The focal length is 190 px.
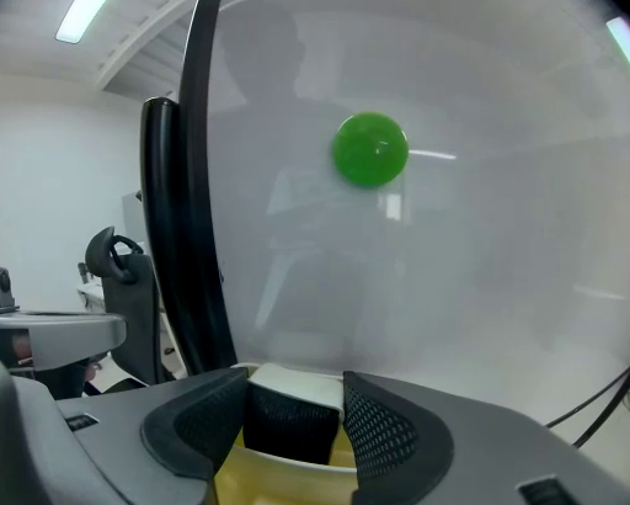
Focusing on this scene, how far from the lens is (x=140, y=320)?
390mm

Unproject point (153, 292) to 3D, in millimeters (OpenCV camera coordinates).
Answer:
(-437, 98, 390)

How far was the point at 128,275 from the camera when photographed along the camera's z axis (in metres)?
0.401

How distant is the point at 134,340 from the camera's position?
1.299ft

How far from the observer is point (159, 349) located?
406mm

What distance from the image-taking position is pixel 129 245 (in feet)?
1.633

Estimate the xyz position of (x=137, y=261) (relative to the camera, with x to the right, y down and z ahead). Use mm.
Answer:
(-535, 13, 423)

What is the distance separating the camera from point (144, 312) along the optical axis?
0.388 metres

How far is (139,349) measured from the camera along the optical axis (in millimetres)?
394

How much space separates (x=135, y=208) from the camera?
4.658 ft

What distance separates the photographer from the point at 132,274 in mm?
408
